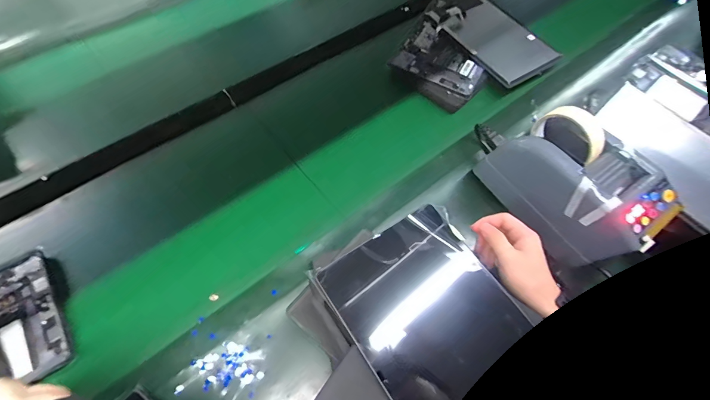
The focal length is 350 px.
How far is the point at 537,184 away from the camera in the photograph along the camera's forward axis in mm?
463

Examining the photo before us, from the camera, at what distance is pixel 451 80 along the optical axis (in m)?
0.639

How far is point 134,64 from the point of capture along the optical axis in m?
0.801

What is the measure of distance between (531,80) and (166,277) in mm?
730

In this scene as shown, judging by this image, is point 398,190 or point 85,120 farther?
point 85,120

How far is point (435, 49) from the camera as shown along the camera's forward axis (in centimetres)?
69.0

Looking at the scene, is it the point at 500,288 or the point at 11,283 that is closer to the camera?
the point at 500,288

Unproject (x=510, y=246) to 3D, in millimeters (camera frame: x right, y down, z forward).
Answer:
(186, 56, 417)

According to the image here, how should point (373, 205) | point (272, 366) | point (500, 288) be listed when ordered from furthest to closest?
point (373, 205)
point (272, 366)
point (500, 288)

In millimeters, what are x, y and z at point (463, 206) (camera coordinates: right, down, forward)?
(170, 10, 543)

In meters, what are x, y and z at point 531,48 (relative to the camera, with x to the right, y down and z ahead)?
(0.360, -0.308, 0.710)

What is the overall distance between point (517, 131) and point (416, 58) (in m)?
0.237

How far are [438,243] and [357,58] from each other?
1.330 feet

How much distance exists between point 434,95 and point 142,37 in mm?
686

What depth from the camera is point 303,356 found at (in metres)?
0.441

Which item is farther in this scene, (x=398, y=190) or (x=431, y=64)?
(x=431, y=64)

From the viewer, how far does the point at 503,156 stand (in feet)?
1.589

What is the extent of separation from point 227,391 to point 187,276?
26.7 centimetres

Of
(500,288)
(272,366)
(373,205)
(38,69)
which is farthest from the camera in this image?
(38,69)

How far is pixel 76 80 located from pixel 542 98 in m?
0.928

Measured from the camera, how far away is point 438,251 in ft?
1.318

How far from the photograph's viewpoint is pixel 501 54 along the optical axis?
0.766 meters

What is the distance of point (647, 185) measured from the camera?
42.4 cm
